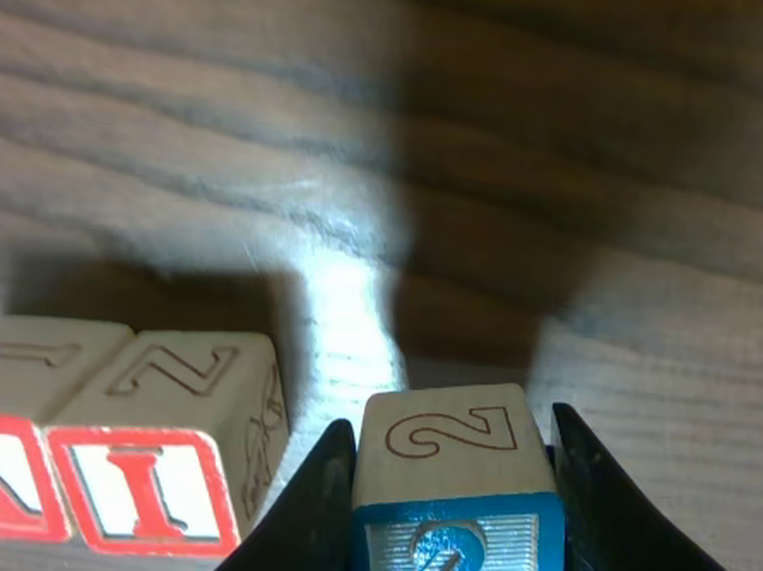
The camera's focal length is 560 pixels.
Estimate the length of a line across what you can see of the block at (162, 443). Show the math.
Actual size ≈ 4.3 cm
Opposite edges: (48, 441), (284, 446)
Size in the image = √((284 − 48)² + (446 − 441)²) = 236 px
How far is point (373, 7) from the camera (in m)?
0.090
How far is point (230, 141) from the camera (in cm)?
10.0
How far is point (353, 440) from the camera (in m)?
0.090
